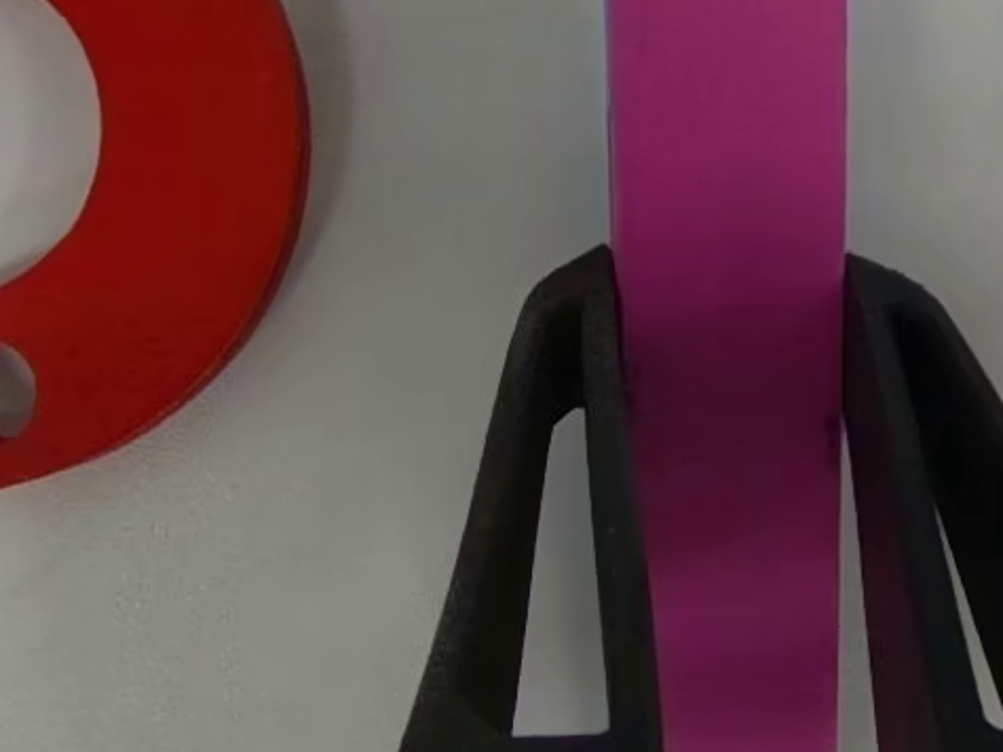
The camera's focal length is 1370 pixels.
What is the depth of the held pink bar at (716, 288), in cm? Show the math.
Physical span ≈ 1.9 cm
Endpoints: (619, 288), (843, 288)
Span in pixels = 843 − 619 = 224 px
Distance = focal length × physical span ÷ span in pixels = 1370 × 1.9 ÷ 224 = 11.6 cm
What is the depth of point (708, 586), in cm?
12.1
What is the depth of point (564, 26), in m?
0.139
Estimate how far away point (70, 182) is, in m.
0.134
